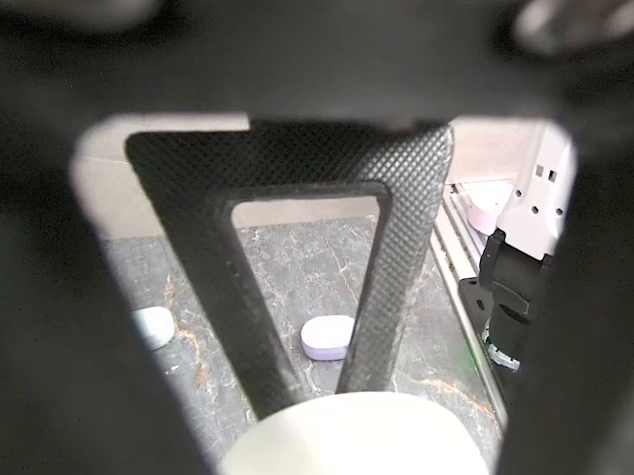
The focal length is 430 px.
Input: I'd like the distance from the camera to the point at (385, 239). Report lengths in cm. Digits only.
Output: 10.0
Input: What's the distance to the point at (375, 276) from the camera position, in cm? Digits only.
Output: 10.1
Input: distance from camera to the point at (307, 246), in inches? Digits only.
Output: 23.8
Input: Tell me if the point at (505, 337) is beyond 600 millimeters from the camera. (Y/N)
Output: N.
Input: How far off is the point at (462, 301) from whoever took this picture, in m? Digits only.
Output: 0.498
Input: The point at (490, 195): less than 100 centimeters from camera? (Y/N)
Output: Y.
